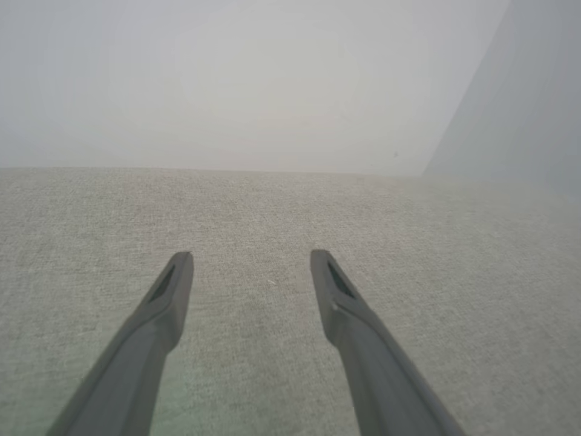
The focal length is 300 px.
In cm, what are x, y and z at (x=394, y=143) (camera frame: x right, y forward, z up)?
(21.3, 63.7, 15.5)

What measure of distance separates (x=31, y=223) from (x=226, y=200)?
0.437ft

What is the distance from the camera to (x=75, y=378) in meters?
0.110

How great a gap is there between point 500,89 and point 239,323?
0.698 m

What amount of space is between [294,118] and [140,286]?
1.394 ft

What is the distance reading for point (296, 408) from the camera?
12.4 centimetres

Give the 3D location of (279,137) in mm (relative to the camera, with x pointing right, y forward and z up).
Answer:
(-19, 520, 141)

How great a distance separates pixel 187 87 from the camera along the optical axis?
1.340ft

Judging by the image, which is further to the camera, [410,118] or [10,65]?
[410,118]

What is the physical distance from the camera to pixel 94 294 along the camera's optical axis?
0.141 metres

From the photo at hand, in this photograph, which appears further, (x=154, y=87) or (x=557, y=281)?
(x=154, y=87)

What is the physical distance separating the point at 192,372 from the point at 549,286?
250 millimetres

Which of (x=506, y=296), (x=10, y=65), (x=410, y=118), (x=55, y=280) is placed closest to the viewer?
(x=55, y=280)

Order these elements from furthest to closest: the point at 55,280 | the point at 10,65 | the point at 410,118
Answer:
the point at 410,118 > the point at 10,65 > the point at 55,280

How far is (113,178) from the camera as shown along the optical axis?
234mm

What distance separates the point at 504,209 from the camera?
321 millimetres

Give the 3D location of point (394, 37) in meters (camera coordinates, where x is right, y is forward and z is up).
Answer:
(0.172, 0.497, 0.298)

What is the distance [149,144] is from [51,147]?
0.134 m

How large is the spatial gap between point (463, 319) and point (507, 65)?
1.985ft

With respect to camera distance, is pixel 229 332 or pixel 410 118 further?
pixel 410 118

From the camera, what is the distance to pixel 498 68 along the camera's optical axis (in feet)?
1.891

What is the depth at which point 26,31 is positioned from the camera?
0.295 metres

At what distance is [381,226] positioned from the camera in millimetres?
246
